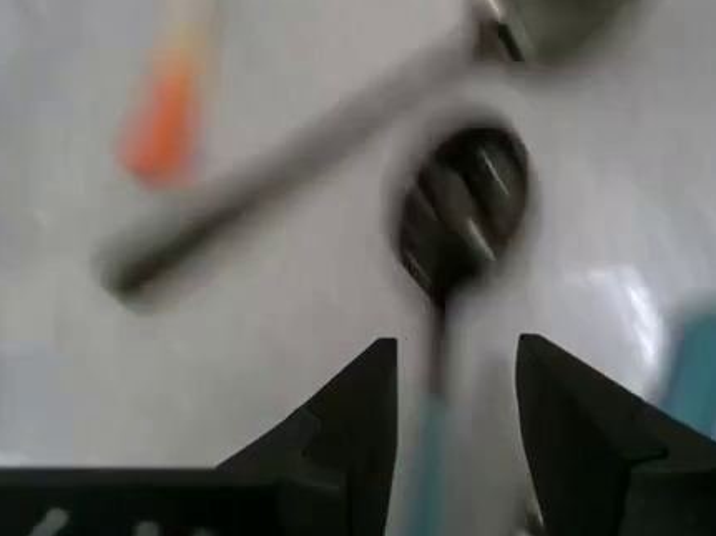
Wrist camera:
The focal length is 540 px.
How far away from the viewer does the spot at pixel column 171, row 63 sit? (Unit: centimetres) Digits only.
17.5
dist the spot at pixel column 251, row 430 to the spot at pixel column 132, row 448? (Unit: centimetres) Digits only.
3.3
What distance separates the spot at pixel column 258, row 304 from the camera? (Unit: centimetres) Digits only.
14.7
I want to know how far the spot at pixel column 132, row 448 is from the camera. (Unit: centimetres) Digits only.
14.4
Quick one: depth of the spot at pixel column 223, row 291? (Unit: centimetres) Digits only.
15.0
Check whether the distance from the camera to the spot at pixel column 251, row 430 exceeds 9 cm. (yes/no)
yes
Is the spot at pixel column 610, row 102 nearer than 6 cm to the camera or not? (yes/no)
no
